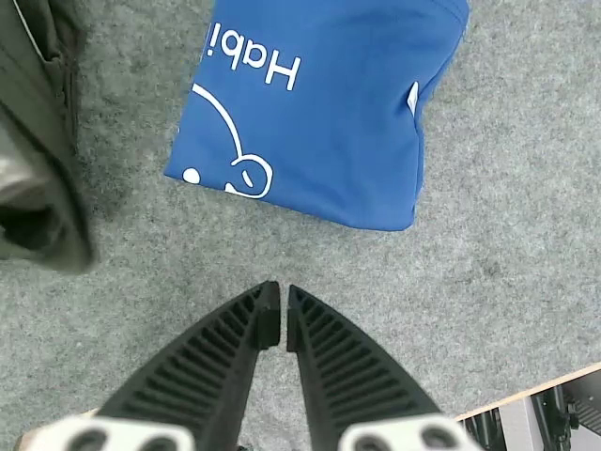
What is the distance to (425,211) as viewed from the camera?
0.297 m

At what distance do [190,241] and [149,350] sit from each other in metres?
0.074

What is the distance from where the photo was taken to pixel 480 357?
1.040 ft

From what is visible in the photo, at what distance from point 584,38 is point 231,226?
0.287 metres

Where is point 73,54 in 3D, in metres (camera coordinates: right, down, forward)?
(-0.134, -0.097, 0.241)

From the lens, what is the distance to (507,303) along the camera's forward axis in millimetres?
317

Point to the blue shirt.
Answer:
(319, 113)

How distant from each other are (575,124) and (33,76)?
0.350 metres

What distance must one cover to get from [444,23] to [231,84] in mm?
133

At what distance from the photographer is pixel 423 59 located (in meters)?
0.256

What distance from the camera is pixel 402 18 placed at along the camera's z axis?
25.1cm

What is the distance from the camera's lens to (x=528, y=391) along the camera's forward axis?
329mm

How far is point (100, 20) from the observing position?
0.244m

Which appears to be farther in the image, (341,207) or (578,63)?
(578,63)

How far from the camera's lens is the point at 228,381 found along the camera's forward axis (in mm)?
93

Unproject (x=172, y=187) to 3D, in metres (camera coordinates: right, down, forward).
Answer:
(-0.085, -0.024, 0.261)

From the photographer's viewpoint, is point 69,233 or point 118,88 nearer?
point 69,233

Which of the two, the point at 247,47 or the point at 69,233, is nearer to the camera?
the point at 69,233
